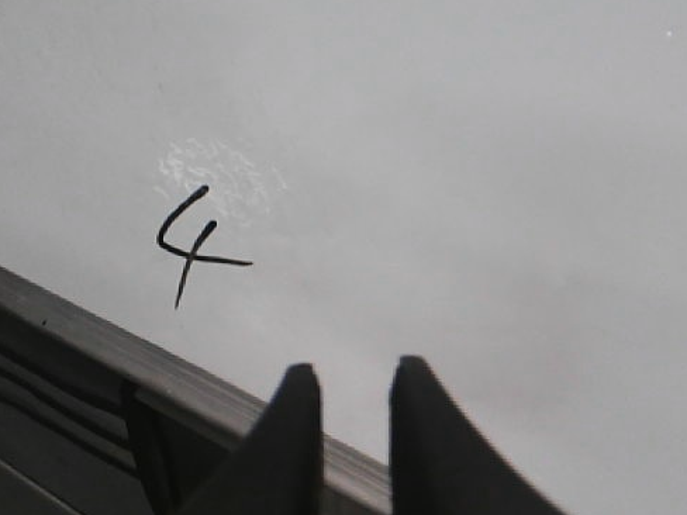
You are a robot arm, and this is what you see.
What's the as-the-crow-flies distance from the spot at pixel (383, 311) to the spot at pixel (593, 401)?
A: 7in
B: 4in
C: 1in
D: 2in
B
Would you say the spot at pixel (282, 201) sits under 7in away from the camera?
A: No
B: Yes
A
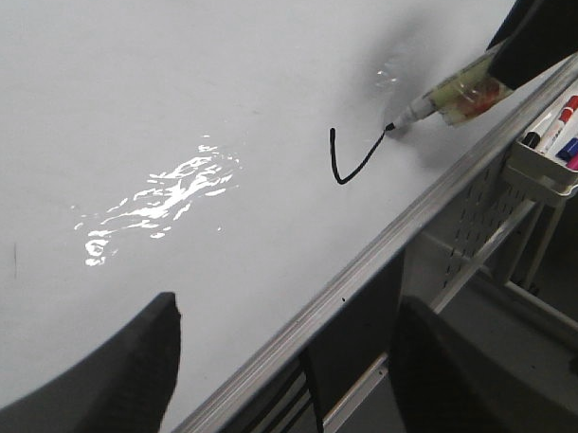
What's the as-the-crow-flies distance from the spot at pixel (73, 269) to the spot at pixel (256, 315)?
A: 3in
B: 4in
B
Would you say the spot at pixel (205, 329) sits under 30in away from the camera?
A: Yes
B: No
A
